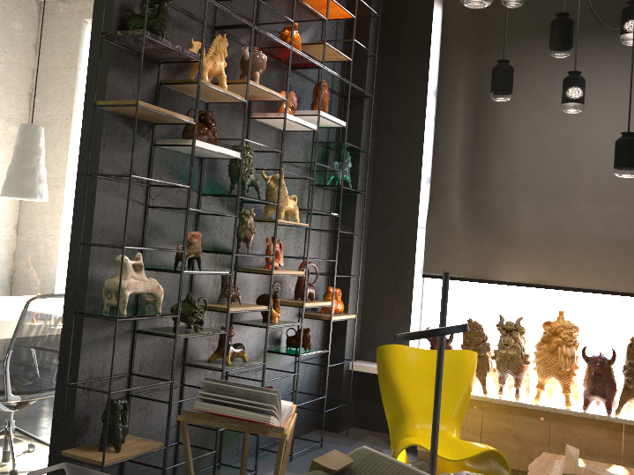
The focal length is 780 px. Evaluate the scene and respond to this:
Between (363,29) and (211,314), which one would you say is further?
(363,29)

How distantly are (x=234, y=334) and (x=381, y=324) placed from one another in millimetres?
2145

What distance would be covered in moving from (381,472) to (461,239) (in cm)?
464

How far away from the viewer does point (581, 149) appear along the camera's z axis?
5960mm

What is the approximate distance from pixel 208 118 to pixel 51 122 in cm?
96

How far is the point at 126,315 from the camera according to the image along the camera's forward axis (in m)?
3.76

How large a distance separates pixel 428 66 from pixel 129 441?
13.1 ft

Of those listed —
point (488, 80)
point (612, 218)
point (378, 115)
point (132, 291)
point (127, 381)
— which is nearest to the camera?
point (132, 291)

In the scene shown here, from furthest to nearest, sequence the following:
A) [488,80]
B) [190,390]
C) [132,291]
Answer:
[488,80] → [190,390] → [132,291]

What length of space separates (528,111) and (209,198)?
280 centimetres

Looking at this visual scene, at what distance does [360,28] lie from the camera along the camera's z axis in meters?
6.45

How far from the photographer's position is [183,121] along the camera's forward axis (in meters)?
3.97

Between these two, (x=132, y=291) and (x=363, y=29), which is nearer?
(x=132, y=291)

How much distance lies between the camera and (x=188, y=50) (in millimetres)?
3971

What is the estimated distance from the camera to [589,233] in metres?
5.90

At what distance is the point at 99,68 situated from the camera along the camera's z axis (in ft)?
12.6

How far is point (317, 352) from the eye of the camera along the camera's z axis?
18.6 feet

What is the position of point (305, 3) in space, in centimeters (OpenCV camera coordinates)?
(-8, -155, 512)

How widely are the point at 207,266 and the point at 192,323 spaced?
68 cm

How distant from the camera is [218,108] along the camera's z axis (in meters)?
4.74

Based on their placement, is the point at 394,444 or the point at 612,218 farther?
the point at 612,218

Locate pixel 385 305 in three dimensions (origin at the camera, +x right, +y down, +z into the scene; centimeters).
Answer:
(57, 56, 655)

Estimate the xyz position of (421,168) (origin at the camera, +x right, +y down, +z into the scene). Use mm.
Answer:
(868, -572, 6476)
